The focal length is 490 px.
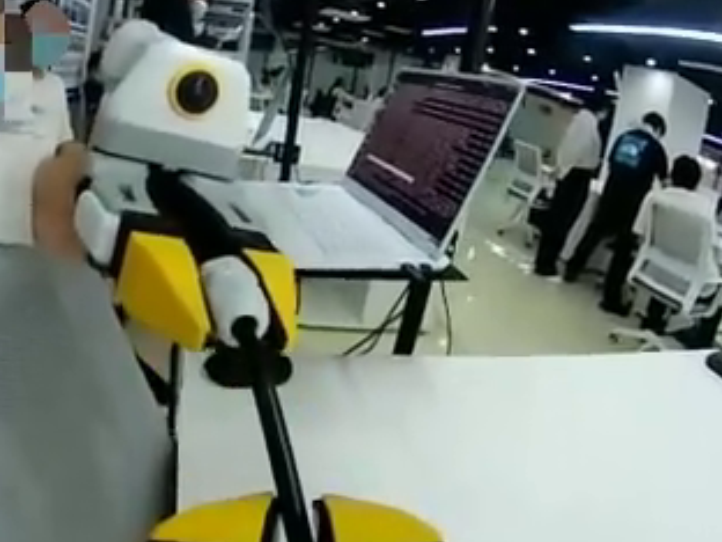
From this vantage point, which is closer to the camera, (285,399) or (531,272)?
(285,399)

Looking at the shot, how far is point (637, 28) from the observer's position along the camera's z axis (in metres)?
4.04

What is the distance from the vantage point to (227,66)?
230 mm

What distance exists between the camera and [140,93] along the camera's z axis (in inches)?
8.45

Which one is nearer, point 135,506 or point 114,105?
point 114,105

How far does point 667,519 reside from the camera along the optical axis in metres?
0.43

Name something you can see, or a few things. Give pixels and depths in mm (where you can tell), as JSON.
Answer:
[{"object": "gland", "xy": [244, 339], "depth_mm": 153}, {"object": "cable", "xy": [274, 420]}]

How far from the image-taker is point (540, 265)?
381.0 cm

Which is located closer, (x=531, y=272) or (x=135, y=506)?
(x=135, y=506)

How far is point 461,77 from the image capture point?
0.65m

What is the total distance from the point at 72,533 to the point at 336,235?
0.47m

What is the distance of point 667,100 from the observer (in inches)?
193.11

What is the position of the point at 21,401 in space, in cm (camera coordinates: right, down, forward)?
(-21.0, 8.2, 24.3)

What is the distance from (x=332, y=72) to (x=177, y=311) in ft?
16.65

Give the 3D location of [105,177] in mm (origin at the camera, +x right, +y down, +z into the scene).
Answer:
(-115, -44, 197)

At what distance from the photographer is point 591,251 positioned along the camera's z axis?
11.807 feet

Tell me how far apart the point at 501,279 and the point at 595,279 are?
1.14 meters

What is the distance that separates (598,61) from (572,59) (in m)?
0.37
